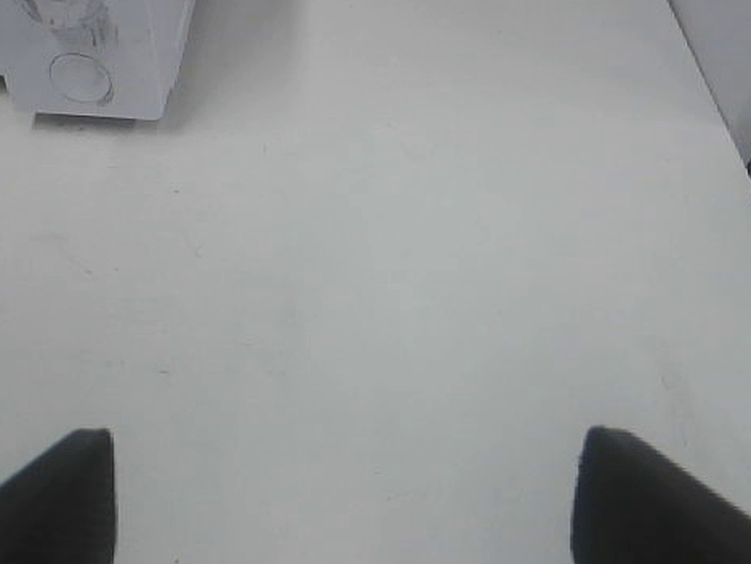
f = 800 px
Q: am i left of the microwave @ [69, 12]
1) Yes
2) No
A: 2
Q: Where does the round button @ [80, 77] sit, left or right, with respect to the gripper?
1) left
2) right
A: 1
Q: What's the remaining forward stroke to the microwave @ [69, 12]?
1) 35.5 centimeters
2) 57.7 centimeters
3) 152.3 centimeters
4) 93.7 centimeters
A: 1
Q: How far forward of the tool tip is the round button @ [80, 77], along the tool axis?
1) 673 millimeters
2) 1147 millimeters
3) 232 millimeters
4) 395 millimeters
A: 4
